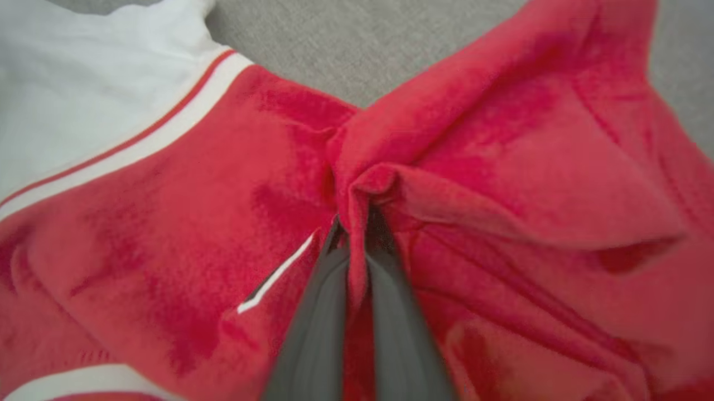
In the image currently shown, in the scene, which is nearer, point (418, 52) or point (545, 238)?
point (545, 238)

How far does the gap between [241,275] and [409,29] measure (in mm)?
127

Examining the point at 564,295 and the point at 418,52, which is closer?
the point at 564,295

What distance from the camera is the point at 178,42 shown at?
11.3 centimetres

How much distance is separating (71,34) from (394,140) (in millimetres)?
166

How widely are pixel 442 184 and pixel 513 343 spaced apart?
6.0cm

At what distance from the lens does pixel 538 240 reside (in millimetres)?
91

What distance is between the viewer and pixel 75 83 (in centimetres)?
11.4

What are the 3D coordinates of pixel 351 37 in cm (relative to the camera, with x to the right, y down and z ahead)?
(-0.2, -7.3, 12.3)

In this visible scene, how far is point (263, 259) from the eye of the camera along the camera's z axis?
9.6 cm

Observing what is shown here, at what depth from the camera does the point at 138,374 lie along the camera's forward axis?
0.278 feet

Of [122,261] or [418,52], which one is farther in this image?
[418,52]

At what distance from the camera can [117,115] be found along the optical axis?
0.359ft

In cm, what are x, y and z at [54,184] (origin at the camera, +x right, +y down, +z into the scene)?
(-11.5, -0.5, 9.8)

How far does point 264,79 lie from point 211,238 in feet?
0.211

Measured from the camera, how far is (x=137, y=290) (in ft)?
0.301

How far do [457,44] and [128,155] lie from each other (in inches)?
5.76

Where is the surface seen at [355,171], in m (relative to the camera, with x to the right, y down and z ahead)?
(0.000, -0.009, 0.088)

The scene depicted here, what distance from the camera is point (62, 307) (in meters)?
0.090

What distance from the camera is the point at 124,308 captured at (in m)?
0.089

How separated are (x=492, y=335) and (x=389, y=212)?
5.5 cm
